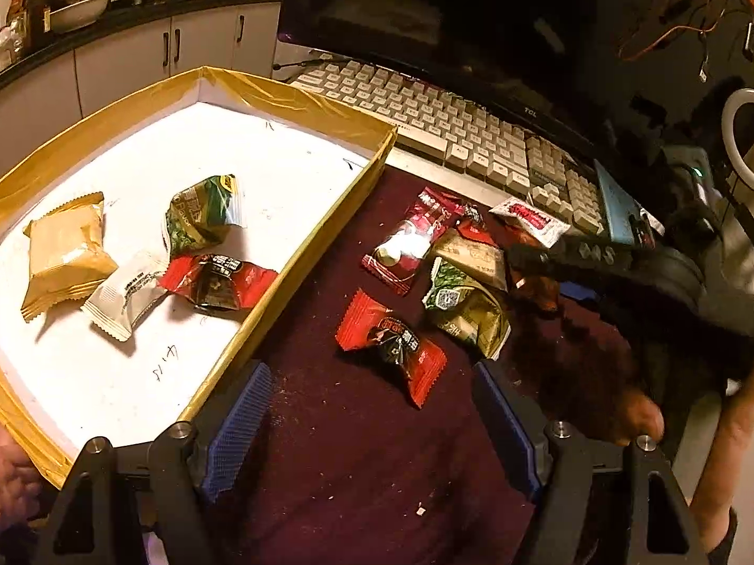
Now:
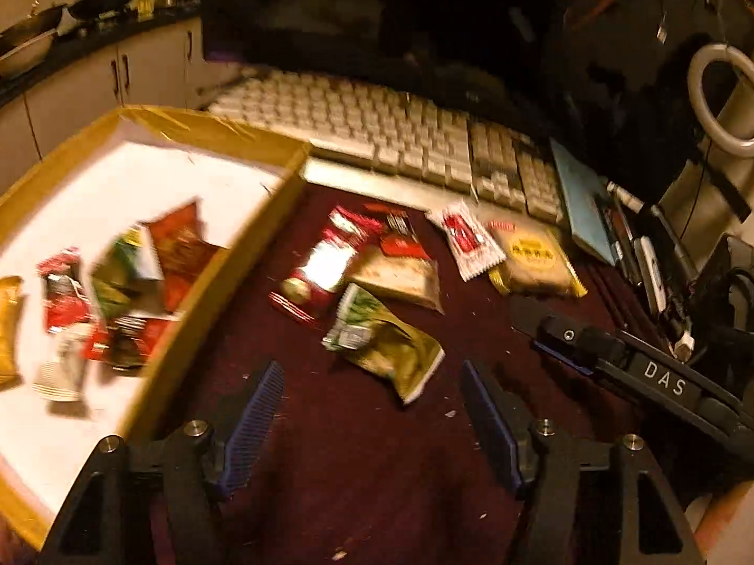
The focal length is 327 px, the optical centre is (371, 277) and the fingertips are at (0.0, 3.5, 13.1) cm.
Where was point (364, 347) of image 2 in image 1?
[453, 310]
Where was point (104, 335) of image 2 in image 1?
[190, 271]
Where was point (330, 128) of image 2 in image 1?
[406, 120]
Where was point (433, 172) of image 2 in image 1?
[498, 173]
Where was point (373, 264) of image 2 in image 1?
[453, 243]
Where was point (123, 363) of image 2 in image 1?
[206, 302]
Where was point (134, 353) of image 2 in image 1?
[221, 293]
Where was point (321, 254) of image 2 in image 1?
[410, 226]
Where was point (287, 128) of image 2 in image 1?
[370, 113]
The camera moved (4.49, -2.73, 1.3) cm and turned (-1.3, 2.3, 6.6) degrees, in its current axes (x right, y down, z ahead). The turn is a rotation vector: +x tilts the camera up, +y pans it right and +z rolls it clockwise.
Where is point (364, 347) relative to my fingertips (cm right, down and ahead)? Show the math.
Same point in image 1: (453, 310)
Lens distortion: small
Without the rotation = (453, 310) rotated by (1.3, -2.3, -6.6) degrees = (442, 293)
Parallax in x = 442 − 364 = 78 px
Pixels from centre = 442 − 371 = 71 px
Depth = (focal length × move right − pixels from centre × move ahead) ÷ parallax = (327 × 4.49 − 71 × 1.3) ÷ 78 = (1468.23 − 92.3) ÷ 78 = 1375.93 ÷ 78 = 17.6 cm
Right of the camera = (x − centre x) × depth ÷ focal length = (364 − 371) × 17.6 ÷ 327 = -0.4 cm
Down from the camera = (y − centre y) × depth ÷ focal length = (347 − 277) × 17.6 ÷ 327 = 3.8 cm
Offset = (right, down, depth) − fingertips = (-0.4, 3.8, 17.6) − (0.0, 3.5, 13.1) = (-0.4, 0.3, 4.5) cm
Between the fingers? no
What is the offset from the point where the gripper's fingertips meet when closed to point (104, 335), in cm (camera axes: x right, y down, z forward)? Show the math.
Same point in image 1: (190, 271)
Lens distortion: too large to triangulate
Depth by eye ≈ 12.5 cm
Right of the camera ≈ -13.9 cm
Down from the camera ≈ 3.0 cm
Offset = (right, down, depth) − fingertips = (-13.9, 3.0, 12.5) − (0.0, 3.5, 13.1) = (-13.9, -0.5, -0.6) cm
Between the fingers? no
